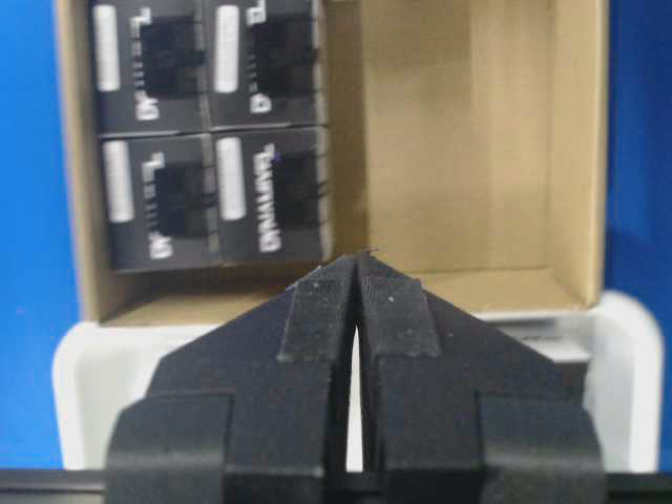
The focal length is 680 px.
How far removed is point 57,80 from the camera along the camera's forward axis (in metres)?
0.351

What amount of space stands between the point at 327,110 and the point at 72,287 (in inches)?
6.58

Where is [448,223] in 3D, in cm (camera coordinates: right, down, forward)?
(6.1, -2.0, 35.3)

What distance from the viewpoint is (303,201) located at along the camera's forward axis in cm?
30.4

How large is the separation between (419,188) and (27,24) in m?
0.216

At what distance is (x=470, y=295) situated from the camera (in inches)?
12.64

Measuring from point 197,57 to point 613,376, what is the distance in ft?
0.828

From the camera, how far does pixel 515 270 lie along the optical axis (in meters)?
0.354

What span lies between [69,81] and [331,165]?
0.130m

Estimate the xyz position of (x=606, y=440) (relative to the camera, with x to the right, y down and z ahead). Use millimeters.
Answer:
(144, 94, 357)

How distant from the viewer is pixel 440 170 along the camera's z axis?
349 millimetres

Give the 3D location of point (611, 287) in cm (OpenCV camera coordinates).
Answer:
(14.5, 1.3, 35.4)

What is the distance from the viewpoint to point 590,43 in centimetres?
27.9

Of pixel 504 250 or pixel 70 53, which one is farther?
pixel 504 250

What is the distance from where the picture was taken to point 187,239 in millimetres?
308

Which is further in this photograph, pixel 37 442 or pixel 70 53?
pixel 37 442

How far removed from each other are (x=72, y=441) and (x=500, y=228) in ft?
0.798

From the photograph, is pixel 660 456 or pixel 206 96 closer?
pixel 206 96

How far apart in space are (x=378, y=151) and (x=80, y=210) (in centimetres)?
14.7

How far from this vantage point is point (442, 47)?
33.8cm

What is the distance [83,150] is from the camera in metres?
0.293
